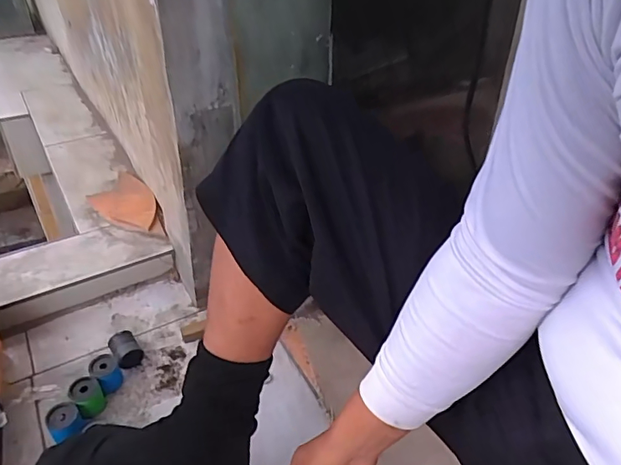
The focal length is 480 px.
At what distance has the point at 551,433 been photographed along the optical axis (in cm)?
38.5

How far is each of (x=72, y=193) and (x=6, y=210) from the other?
1.244 metres

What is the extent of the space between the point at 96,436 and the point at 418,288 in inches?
19.15

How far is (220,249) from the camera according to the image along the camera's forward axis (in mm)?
563

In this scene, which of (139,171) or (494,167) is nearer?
(494,167)

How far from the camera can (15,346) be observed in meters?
0.836

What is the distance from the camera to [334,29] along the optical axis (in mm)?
642

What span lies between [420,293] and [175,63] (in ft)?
1.403

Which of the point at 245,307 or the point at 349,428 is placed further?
the point at 245,307

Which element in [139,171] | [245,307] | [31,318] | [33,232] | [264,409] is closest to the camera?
[245,307]

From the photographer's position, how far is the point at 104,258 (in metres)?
0.940

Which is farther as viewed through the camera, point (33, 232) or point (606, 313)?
point (33, 232)

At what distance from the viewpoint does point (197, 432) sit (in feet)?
2.025

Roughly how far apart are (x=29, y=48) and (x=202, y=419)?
175.1 centimetres

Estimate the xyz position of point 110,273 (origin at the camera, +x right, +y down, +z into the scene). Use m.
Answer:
(-0.386, 0.079, 0.928)

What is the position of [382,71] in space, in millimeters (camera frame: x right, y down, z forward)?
(121, -273, 812)

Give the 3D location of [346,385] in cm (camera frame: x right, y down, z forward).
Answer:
(6.1, 26.3, 82.0)

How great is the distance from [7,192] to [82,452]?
1790 mm

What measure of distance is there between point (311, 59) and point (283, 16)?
0.238ft

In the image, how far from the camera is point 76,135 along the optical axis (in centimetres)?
130.6

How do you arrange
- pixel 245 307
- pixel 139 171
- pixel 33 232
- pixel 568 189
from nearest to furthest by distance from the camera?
pixel 568 189 → pixel 245 307 → pixel 139 171 → pixel 33 232

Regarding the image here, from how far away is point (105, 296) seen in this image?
938 mm

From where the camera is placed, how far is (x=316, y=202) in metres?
0.720
